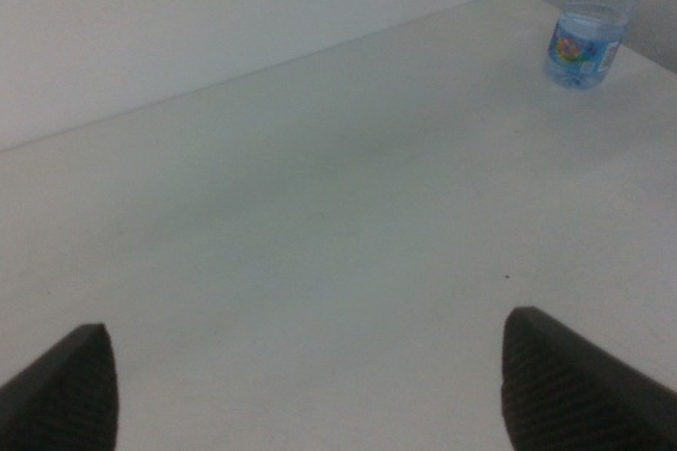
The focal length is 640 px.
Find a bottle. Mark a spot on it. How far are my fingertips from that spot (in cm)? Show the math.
Where the fingertips would meet: pixel (315, 364), depth ≈ 11.9 cm
Bottle: pixel (596, 14), depth ≈ 60.1 cm
Ahead = object depth − fingertip depth = 60.1 − 11.9 = 48.2 cm
Right of the fingertips ≈ 28.0 cm
Down from the fingertips ≈ -20.4 cm
Straight-line distance = √(ahead² + right² + down²) = √(48.2² + 28.0² + (-20.4)²) = 59.4 cm
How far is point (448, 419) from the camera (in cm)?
42.1
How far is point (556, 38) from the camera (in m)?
0.646
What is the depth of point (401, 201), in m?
0.584
